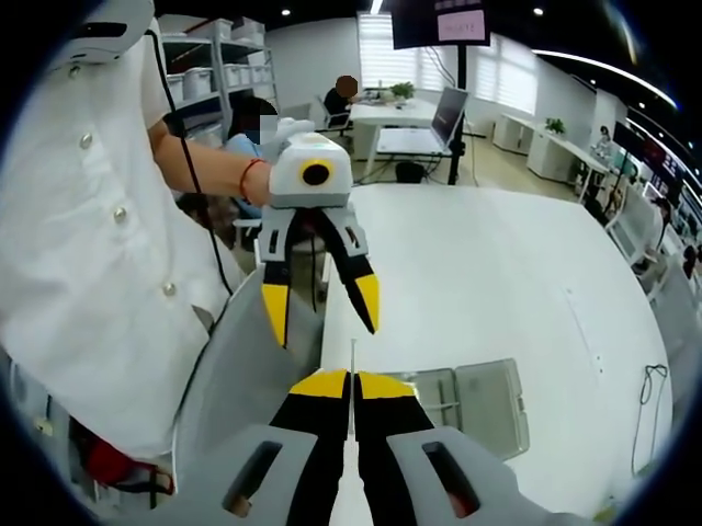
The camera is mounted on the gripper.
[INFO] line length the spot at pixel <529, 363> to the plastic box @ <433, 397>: 20 cm
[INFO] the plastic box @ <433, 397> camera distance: 29 cm
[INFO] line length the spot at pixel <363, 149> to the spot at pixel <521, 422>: 297 cm
